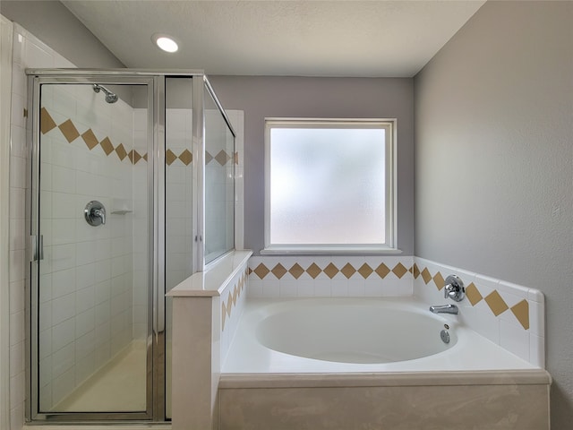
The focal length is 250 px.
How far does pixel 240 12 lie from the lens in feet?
4.31

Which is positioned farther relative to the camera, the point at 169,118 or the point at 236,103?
the point at 236,103

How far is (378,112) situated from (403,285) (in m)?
1.35

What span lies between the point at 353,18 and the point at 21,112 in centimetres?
168

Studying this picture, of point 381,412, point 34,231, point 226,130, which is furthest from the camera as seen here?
point 226,130

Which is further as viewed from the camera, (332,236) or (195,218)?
(332,236)

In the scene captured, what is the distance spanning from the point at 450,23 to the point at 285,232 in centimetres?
164

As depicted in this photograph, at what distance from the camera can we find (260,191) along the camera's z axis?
6.28ft

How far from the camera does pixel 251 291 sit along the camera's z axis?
6.25 feet

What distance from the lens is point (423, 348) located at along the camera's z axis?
1586 mm

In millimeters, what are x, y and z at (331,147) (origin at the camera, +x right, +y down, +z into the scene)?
(364, -545, 2014)

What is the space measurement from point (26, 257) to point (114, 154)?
0.68 metres

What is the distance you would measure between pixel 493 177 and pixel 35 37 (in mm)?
2260

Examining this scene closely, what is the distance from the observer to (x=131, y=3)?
4.17ft

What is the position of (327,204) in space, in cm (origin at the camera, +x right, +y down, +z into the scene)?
(33, -8, 201)

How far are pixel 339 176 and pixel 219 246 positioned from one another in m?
1.09

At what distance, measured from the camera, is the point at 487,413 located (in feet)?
3.14

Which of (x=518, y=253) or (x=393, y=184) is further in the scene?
(x=393, y=184)

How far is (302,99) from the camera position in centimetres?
191

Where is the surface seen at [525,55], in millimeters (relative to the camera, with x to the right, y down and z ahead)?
(997, -661, 1040)

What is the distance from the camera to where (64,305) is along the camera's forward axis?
1289 mm

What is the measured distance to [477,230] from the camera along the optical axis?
51.6 inches

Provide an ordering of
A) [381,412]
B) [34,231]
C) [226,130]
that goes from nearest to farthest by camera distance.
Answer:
1. [381,412]
2. [34,231]
3. [226,130]
